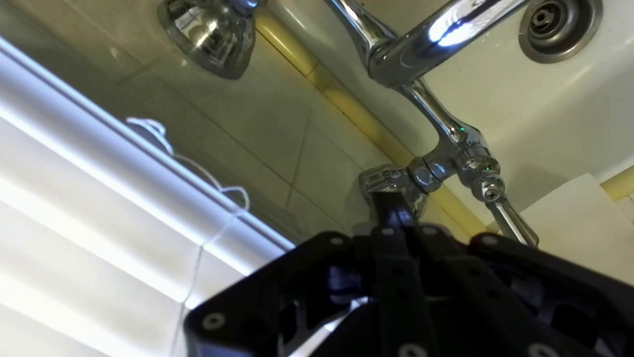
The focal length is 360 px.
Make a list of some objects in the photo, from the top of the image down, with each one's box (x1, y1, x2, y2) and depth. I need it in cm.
1. chrome faucet: [324, 0, 539, 246]; 23.0 cm
2. metal sink drain: [519, 0, 603, 63]; 52.6 cm
3. white sink: [269, 0, 634, 224]; 57.2 cm
4. chrome faucet: [158, 0, 267, 79]; 24.7 cm
5. white paper sheet: [522, 174, 634, 285]; 48.1 cm

